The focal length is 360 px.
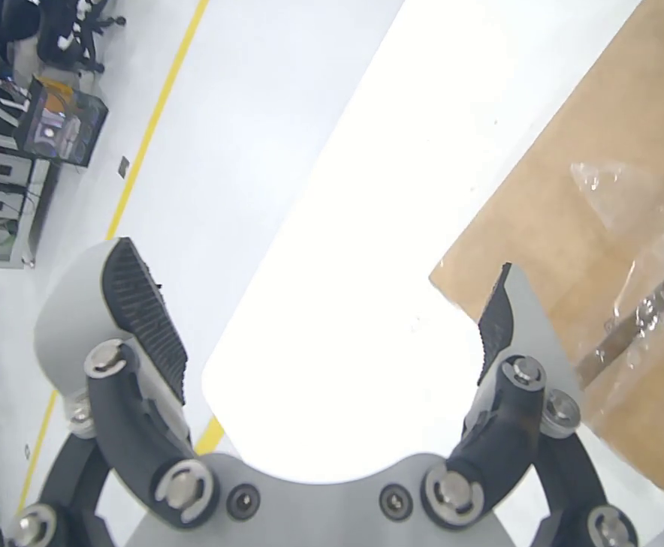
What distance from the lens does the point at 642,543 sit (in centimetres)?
34.3

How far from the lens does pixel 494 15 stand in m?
0.416

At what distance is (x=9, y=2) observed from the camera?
74.55 inches

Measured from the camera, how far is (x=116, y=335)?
0.274 ft

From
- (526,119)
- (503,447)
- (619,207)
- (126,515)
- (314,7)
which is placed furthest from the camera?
(126,515)

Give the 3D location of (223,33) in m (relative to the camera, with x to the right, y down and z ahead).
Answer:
(-0.537, -1.186, 1.659)

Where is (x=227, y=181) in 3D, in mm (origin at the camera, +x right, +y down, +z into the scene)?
(-483, -422, 1624)

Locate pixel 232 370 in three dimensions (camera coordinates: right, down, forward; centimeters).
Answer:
(-18.4, 17.9, 67.2)

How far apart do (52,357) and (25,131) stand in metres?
3.018

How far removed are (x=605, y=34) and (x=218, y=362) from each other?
752 millimetres

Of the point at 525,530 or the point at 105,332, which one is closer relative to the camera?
the point at 105,332

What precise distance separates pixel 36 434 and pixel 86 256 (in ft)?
12.930

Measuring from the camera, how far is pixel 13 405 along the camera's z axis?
3244 mm

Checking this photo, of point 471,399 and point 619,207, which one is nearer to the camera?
point 619,207

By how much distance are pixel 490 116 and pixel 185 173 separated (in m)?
1.712

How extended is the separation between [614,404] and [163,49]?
251.6cm

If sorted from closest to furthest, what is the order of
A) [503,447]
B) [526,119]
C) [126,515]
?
[503,447], [526,119], [126,515]

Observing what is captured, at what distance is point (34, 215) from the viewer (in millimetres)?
3030

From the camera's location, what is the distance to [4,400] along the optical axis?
11.214 ft

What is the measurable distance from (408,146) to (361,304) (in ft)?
0.754

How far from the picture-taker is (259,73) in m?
1.518

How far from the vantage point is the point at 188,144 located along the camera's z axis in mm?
1790

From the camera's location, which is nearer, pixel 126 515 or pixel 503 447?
pixel 503 447
